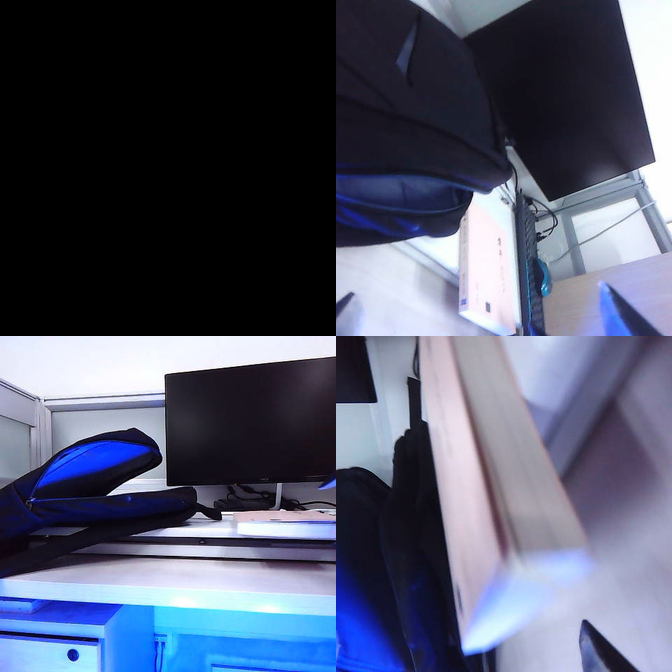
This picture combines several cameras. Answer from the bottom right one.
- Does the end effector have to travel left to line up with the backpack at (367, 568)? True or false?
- true
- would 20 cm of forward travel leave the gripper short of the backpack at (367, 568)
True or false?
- true
